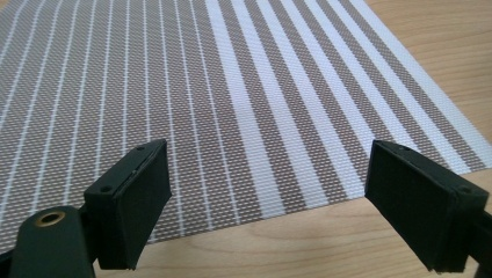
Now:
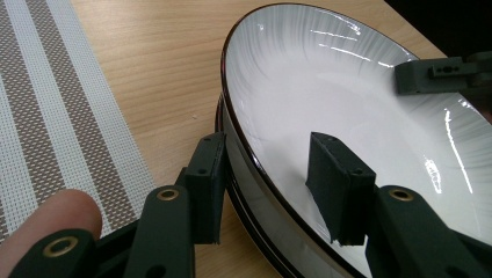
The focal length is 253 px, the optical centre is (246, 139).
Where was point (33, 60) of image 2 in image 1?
[363, 43]
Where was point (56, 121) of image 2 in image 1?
[395, 84]
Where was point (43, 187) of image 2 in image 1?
[407, 127]
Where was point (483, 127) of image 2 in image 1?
out of view
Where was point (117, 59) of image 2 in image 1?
[414, 45]
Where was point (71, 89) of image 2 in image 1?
[394, 64]
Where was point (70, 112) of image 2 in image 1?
[401, 80]
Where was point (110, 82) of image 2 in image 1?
[417, 62]
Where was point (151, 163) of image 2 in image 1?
[475, 125]
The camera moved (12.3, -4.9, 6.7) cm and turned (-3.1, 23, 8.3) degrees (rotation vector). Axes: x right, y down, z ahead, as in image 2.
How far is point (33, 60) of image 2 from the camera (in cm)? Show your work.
Match in image 1: (363, 43)
Lens distortion: small
Without the rotation = (363, 43) rotated by (3.1, -23, -8.3) degrees = (241, 28)
Parallax in x = 241 - 33 = 208 px
Pixels from centre = 241 - 246 = -5 px
Depth = (focal length * move right - pixels from centre * move ahead) / parallax = (253 * 12.3 - (-5) * 6.7) / 208 = (3111.9 - (-33.5)) / 208 = 3145.4 / 208 = 15.1 cm
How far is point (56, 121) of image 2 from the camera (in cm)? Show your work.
Match in image 1: (395, 84)
Lens distortion: small
Without the rotation = (395, 84) rotated by (3.1, -23, -8.3) degrees = (272, 66)
Parallax in x = 272 - 56 = 216 px
Pixels from centre = 272 - 246 = 26 px
Depth = (focal length * move right - pixels from centre * move ahead) / parallax = (253 * 12.3 - 26 * 6.7) / 216 = (3111.9 - 174.2) / 216 = 2937.7 / 216 = 13.6 cm
